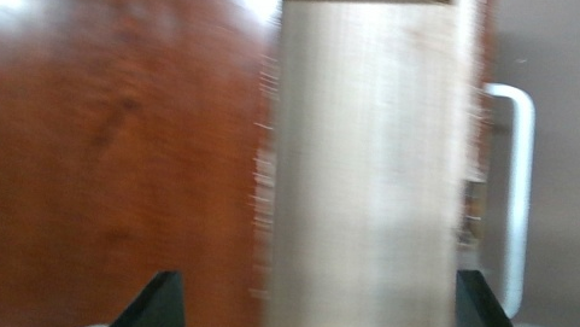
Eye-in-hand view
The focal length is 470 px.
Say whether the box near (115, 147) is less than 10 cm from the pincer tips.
no
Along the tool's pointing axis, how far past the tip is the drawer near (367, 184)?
roughly 17.5 cm
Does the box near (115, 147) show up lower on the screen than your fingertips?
no
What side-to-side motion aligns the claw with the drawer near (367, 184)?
right 3.4 cm
